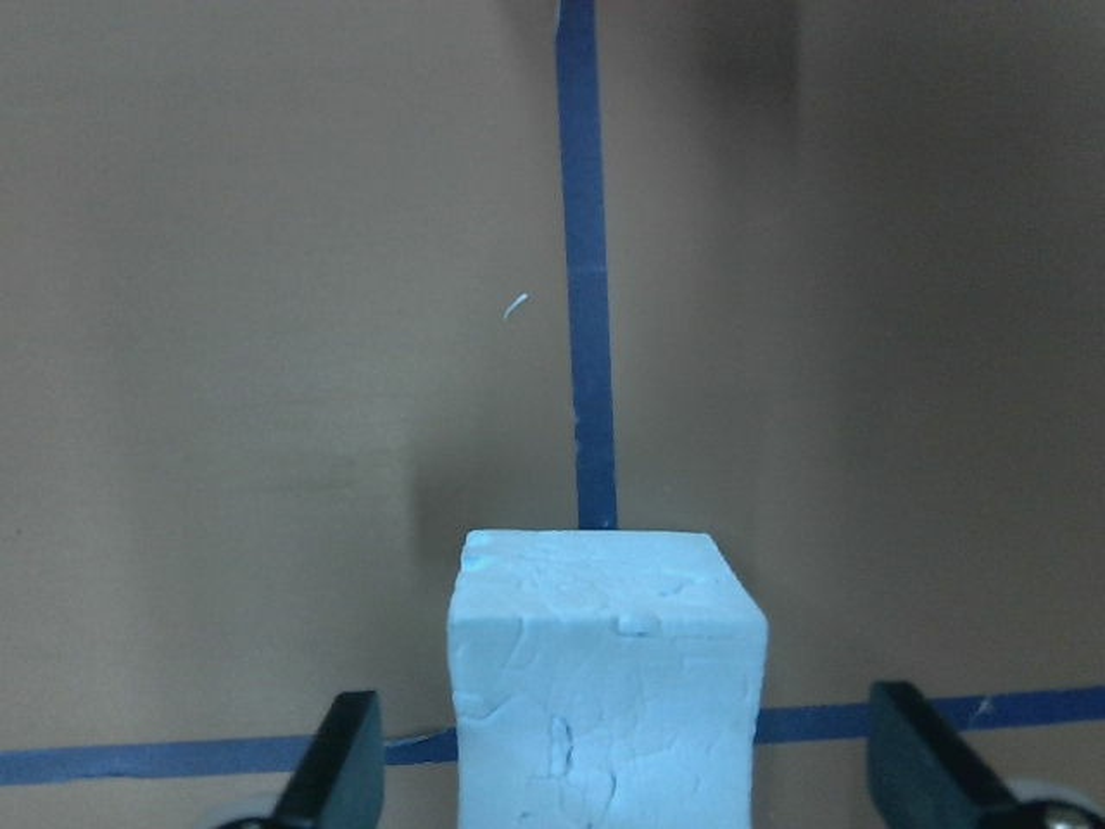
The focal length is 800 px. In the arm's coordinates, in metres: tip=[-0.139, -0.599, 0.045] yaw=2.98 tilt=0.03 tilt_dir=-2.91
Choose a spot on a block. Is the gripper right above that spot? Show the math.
Block: pixel (605, 683)
Where the gripper would land: (619, 704)
Error right in the picture ≈ -0.004 m
Error up in the picture ≈ 0.011 m
Picture right, in the arm's axes = (cos(yaw), sin(yaw)) = (cos(2.98), sin(2.98)) = (-0.987, 0.161)
Picture up, in the arm's axes = (-sin(yaw), cos(yaw)) = (-0.161, -0.987)
Move = error right * picture right + error up * picture up = -0.004 * (-0.987, 0.161) + 0.011 * (-0.161, -0.987) = (0.002, -0.012) m
Goal = tip + move = (-0.139, -0.599) + (0.002, -0.012) = (-0.137, -0.611) m
Distance to move = sqrt(0.002^2 + (-0.012)^2) = 0.012 m
Lined up (within 0.02 m)? 0.012 < 0.02, so yes
